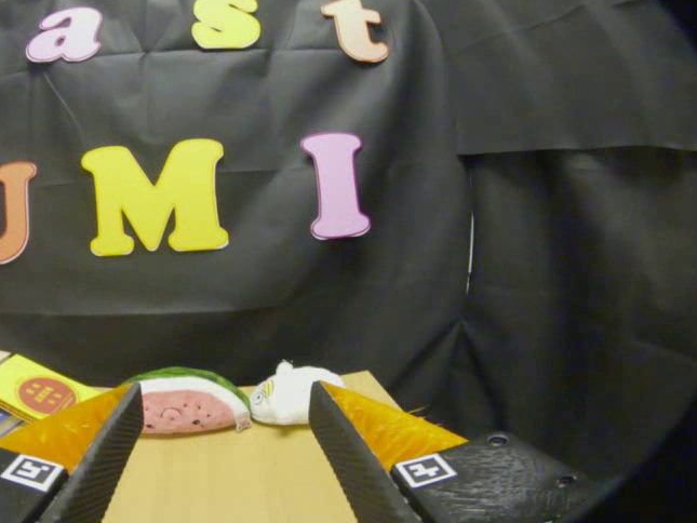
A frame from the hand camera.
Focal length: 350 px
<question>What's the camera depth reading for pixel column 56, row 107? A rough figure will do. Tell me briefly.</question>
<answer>0.55 m or so.</answer>
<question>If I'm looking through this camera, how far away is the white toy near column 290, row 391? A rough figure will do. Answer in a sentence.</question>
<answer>The depth is 0.61 m.</answer>
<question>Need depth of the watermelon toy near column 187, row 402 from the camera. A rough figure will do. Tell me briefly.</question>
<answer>Estimated at 0.54 m.</answer>
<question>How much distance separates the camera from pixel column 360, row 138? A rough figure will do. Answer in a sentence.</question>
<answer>It's 0.87 m away.</answer>
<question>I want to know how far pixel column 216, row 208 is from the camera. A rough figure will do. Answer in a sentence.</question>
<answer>Its depth is about 0.77 m.</answer>
